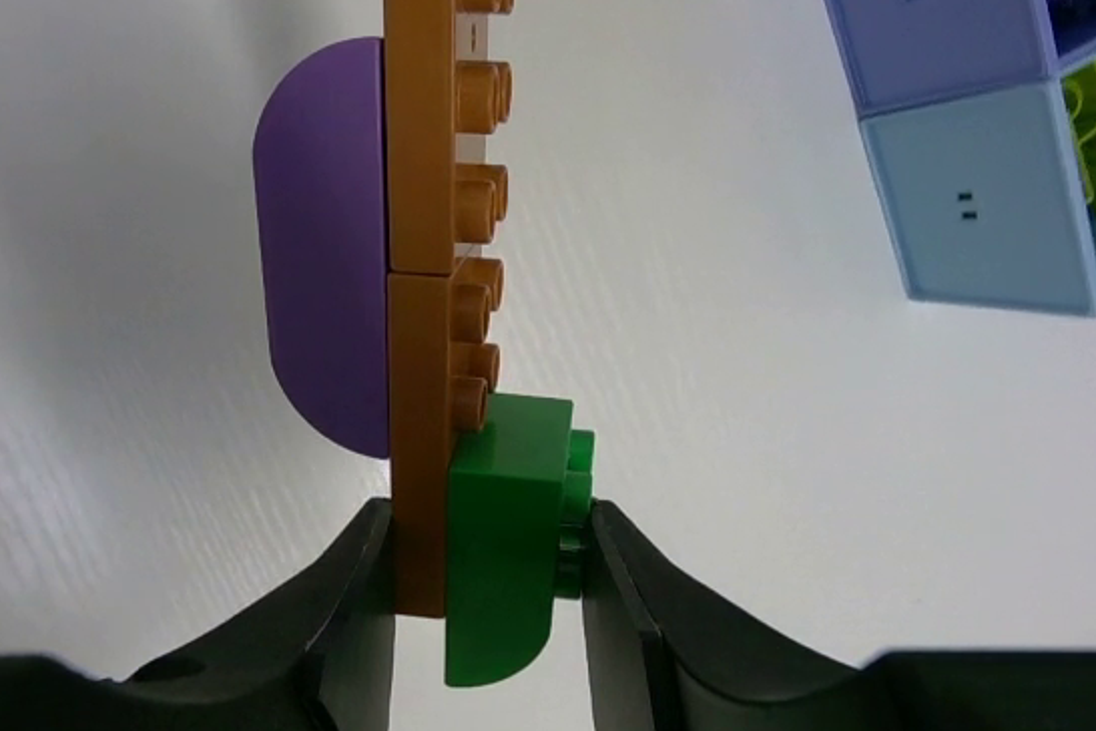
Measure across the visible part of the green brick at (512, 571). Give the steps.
Physical span: about 5.1 cm
Endpoints: (505, 677), (526, 399)
Apparent span = sqrt((526 - 505)^2 + (677 - 399)^2) = 279 px
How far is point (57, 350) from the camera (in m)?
0.222
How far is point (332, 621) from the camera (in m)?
0.087
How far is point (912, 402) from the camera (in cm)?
31.7
